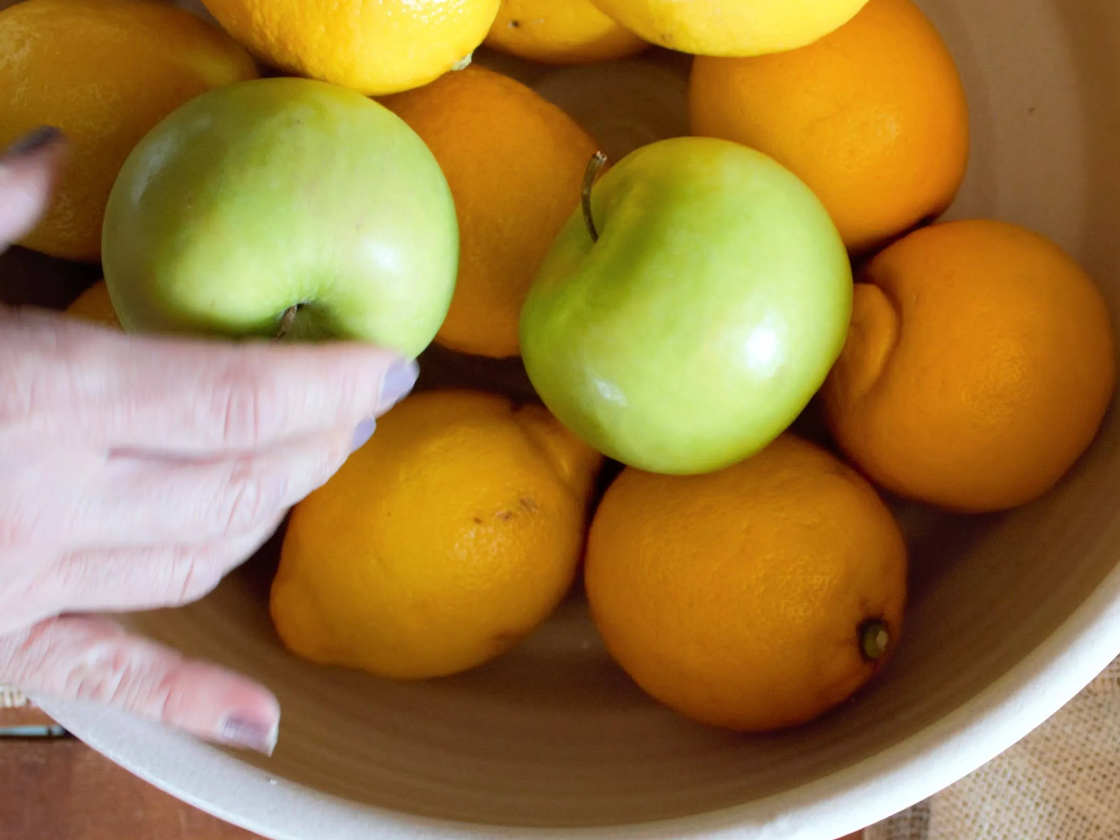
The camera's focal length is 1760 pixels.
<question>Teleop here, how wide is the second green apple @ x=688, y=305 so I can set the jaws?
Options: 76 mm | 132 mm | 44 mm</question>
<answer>76 mm</answer>
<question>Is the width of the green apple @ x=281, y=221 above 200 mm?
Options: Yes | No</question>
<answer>No</answer>
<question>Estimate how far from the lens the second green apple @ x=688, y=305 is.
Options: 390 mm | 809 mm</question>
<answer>390 mm</answer>
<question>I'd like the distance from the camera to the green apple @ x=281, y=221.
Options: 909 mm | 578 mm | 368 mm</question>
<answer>368 mm</answer>
